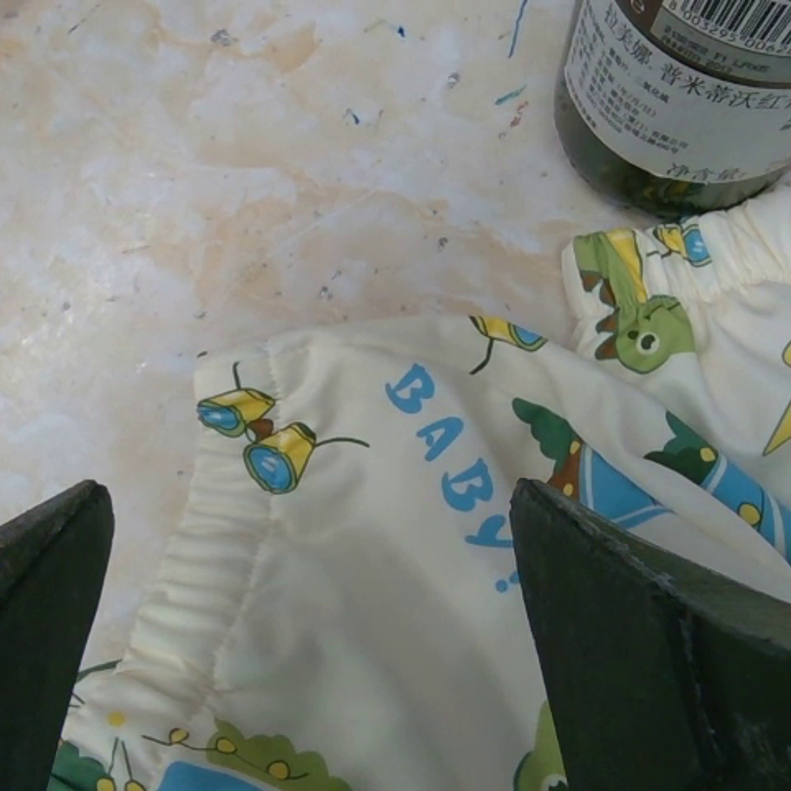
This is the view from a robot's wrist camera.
[request] Along the approach axis only, how far from the fingertips to the dark bottle?
[reply] approx. 6.3cm
[request] Is the dark bottle to your left, gripper-wise? Return a boolean.
[reply] false
